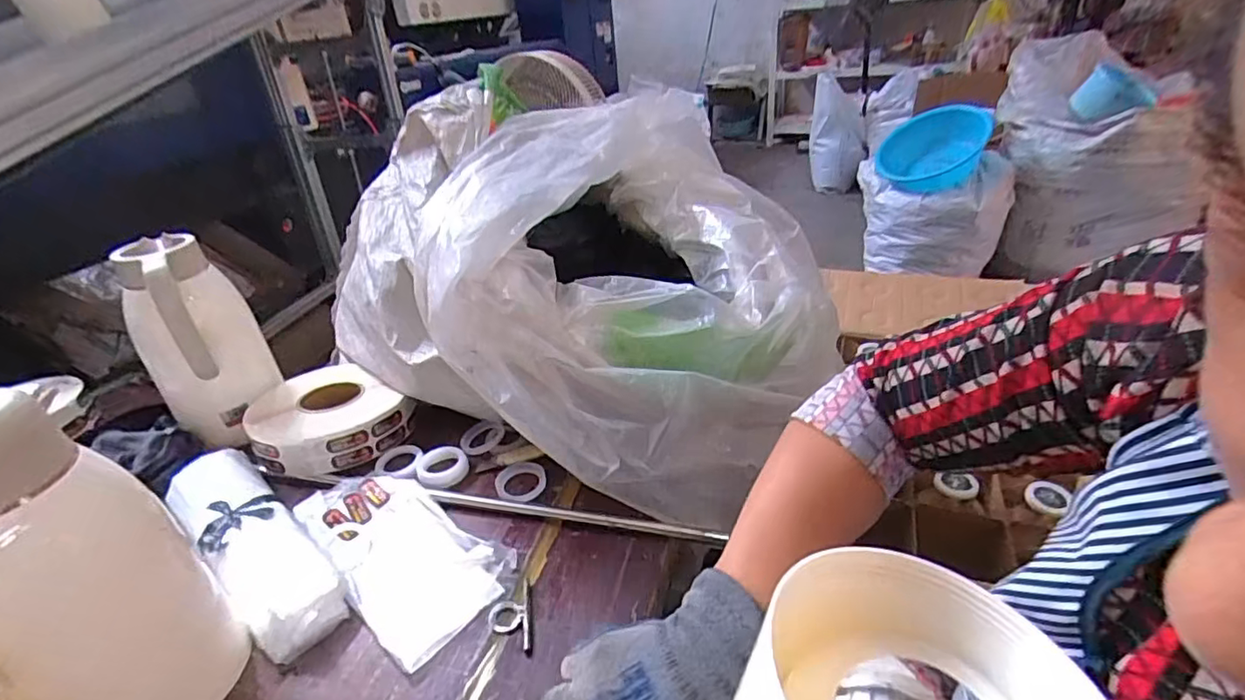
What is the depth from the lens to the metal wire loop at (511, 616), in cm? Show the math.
Opposite edges: (522, 576), (526, 655)
True size across the view ~ 7.1 cm
Size in pixels = sqrt((526 - 522)**2 + (655 - 576)**2) = 79 px
Focal length ~ 590 px
Depth = focal length * true size / size in pixels = 590 * 7.1 / 79 = 53.0 cm
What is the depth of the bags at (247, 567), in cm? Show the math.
Opposite edges: (197, 459), (319, 642)
True size across the view ~ 22.7 cm
Size in pixels = sqrt((319 - 197)**2 + (642 - 459)**2) = 220 px
Depth = focal length * true size / size in pixels = 590 * 22.7 / 220 = 60.9 cm
